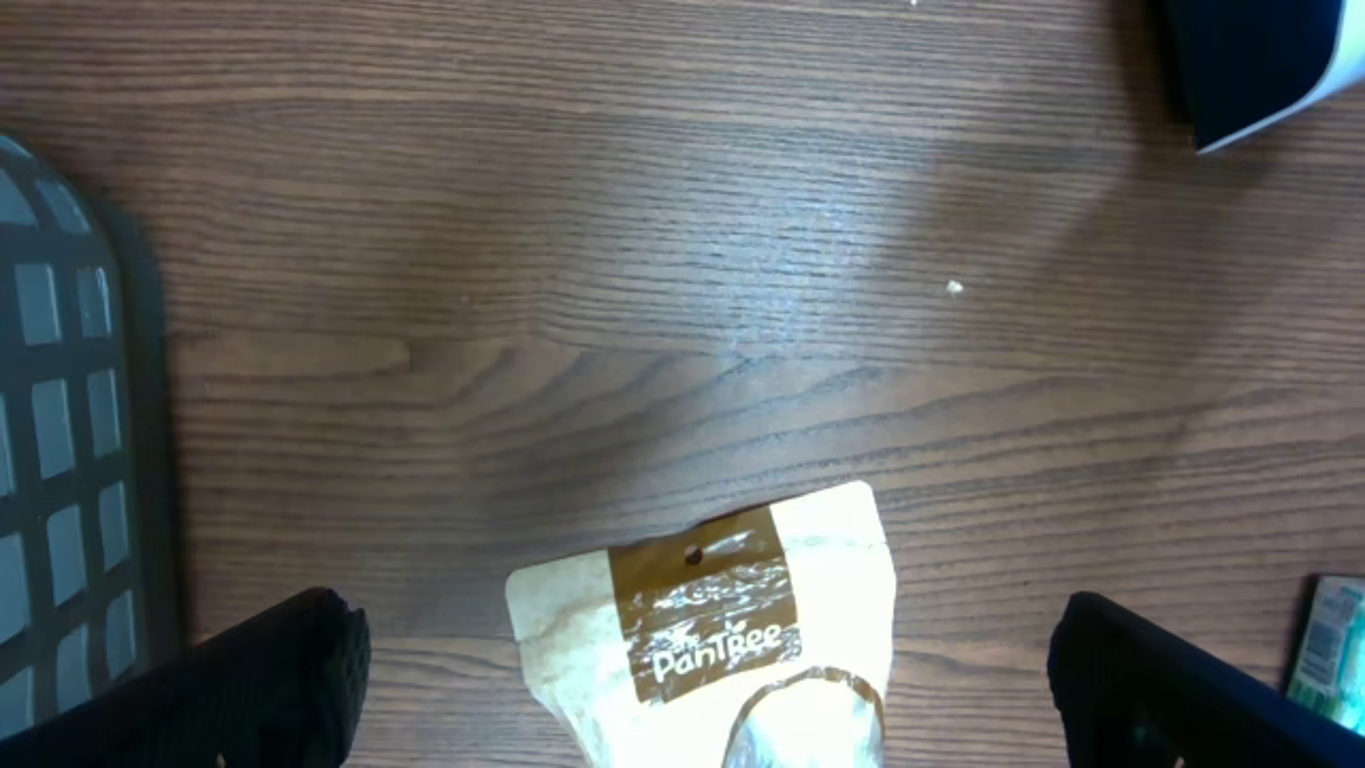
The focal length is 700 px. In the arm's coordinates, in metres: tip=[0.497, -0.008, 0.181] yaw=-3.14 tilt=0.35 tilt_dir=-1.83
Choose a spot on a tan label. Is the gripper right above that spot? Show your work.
Tan label: at (698, 579)
Going straight down, the gripper lands at: (638, 414)
Error right in the image ≈ 0.024 m
Error up in the image ≈ -0.064 m
Image right, in the arm's axes = (cos(yaw), sin(yaw)) = (cos(-3.14), sin(-3.14)) = (-1.000, -0.002)
Image up, in the arm's axes = (-sin(yaw), cos(yaw)) = (0.002, -1.000)
Move = error right · image right + error up · image up = 0.024 · (-1.000, -0.002) + (-0.064) · (0.002, -1.000) = (-0.024, 0.064) m
New position = tip + move = (0.497, -0.008) + (-0.024, 0.064) = (0.473, 0.056) m
Distance to move = √((-0.024)² + 0.064²) = 0.068 m
Lined up (within 0.02 m)? 0.068 ≥ 0.02, so no
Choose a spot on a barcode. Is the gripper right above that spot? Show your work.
Barcode: at (1319, 660)
Going straight down, the gripper lands at: (638, 414)
Error right in the image ≈ 0.300 m
Error up in the image ≈ -0.108 m
Image right, in the arm's axes = (cos(yaw), sin(yaw)) = (cos(-3.14), sin(-3.14)) = (-1.000, -0.002)
Image up, in the arm's axes = (-sin(yaw), cos(yaw)) = (0.002, -1.000)
Move = error right · image right + error up · image up = 0.300 · (-1.000, -0.002) + (-0.108) · (0.002, -1.000) = (-0.300, 0.107) m
New position = tip + move = (0.497, -0.008) + (-0.300, 0.107) = (0.197, 0.099) m
Distance to move = √((-0.300)² + 0.107²) = 0.319 m
Lined up (within 0.02 m)? 0.319 ≥ 0.02, so no
